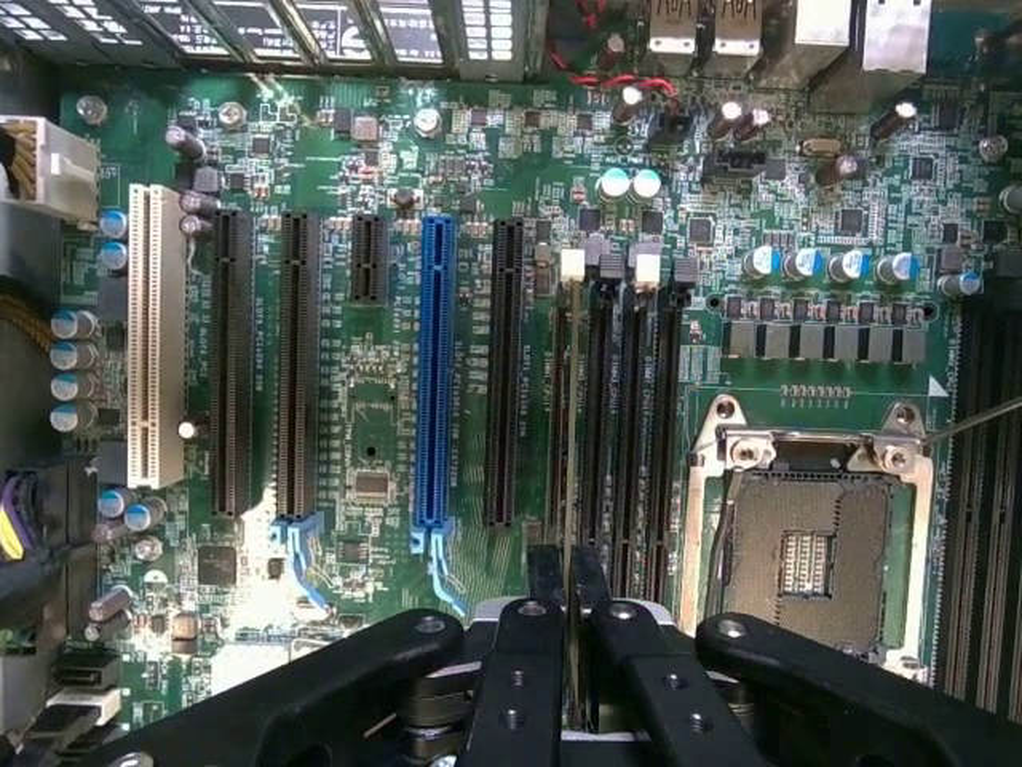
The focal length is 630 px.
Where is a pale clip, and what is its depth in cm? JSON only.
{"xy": [574, 266], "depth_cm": 17.0}
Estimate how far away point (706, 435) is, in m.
0.190
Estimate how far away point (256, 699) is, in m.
0.082
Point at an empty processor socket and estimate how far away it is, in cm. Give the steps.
Pixel: (807, 560)
Endpoints: (685, 519), (924, 531)
Size in the image = √((924 - 685)² + (531 - 519)²) = 239 px
Real size ≈ 7.5 cm
Depth = focal length · real size / size in the image = 630 · 7.5 / 239 = 19.8 cm
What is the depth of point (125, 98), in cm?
18.3
